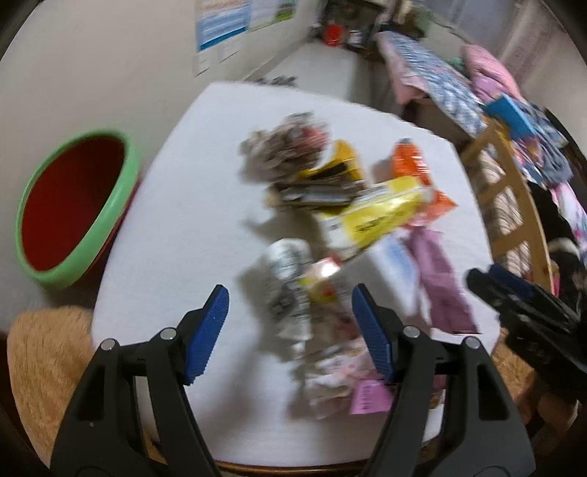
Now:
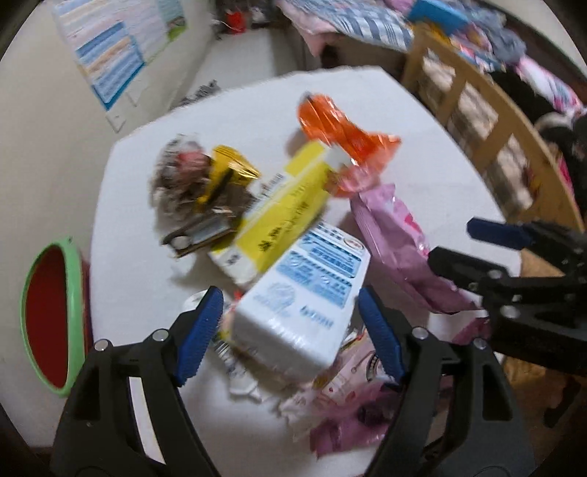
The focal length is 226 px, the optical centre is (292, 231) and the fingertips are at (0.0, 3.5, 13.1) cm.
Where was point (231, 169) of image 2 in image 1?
[344, 162]
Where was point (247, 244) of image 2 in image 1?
[351, 220]
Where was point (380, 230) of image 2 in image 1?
[430, 256]
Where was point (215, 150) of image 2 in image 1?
[337, 142]
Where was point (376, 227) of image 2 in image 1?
[427, 253]
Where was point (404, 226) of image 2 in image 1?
[447, 260]
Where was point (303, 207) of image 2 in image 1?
[398, 215]
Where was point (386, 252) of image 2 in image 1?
[431, 272]
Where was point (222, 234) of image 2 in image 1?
[336, 204]
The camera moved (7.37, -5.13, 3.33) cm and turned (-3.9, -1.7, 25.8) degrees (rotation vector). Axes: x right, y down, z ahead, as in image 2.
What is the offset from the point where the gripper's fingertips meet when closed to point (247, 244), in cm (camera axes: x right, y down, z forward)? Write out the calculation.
Match in image 1: (351, 220)
Lens distortion: small
With the camera's turn undone = (351, 220) rotated by (3.9, 1.7, -25.8) degrees = (344, 178)
Shift in x = 344 - 247 = 97 px
Pixels from centre = 344 - 292 = 52 px
Depth = (focal length * move right - pixels from centre * move ahead) / shift = (226 * 7.37 - 52 * 3.33) / 97 = (1665.62 - 173.16) / 97 = 1492.46 / 97 = 15.4 cm
Right of the camera = (x - centre x) * depth / focal length = (247 - 292) * 15.4 / 226 = -3.1 cm
Down from the camera = (y - centre y) * depth / focal length = (244 - 231) * 15.4 / 226 = 0.9 cm
From the fingertips = (right, down, depth) - fingertips = (-3.1, 0.9, 15.4) - (0.0, 3.5, 13.1) = (-3.1, -2.6, 2.3) cm
Between the fingers? no
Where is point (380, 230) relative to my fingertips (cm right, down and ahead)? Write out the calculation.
Match in image 1: (430, 256)
Lens distortion: too large to triangulate
Depth ~ 15.6 cm
Right of the camera ~ 6.5 cm
Down from the camera ~ 0.0 cm
From the fingertips = (right, down, depth) - fingertips = (6.5, 0.0, 15.6) - (0.0, 3.5, 13.1) = (6.5, -3.5, 2.5) cm
Between the fingers? no
